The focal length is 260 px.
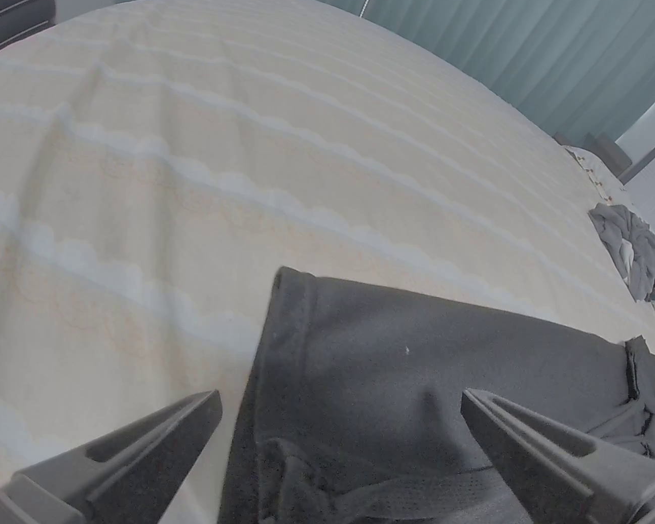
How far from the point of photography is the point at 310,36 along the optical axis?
0.37 metres

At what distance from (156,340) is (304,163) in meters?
0.14

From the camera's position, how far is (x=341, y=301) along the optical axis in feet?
0.41

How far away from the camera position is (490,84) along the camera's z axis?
110.4 centimetres

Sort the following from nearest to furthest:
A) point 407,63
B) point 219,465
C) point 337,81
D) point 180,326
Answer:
1. point 219,465
2. point 180,326
3. point 337,81
4. point 407,63

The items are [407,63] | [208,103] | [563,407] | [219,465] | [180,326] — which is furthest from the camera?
[407,63]

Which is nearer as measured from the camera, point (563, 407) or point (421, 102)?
point (563, 407)

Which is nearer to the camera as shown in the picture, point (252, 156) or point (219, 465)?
point (219, 465)

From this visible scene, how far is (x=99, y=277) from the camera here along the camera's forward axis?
0.09m

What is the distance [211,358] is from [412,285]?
11.4cm

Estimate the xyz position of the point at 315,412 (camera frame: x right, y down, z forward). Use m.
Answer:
(-0.005, 0.059, 0.094)

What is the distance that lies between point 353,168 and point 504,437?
18.3 centimetres

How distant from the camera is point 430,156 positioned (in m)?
0.25

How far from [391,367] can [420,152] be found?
0.714 ft

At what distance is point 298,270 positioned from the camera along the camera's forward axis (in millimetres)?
131

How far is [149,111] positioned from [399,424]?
24.4 cm

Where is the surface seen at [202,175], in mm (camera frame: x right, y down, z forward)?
(-73, -50, 142)

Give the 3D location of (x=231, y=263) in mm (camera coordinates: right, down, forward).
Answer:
(-45, 0, 121)

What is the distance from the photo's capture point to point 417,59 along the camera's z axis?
1.928 ft

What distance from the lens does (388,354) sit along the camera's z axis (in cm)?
11.2

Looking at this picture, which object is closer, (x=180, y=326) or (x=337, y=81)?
(x=180, y=326)

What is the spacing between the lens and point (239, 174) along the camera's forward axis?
0.495 ft

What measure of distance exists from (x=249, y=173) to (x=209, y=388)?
0.397ft
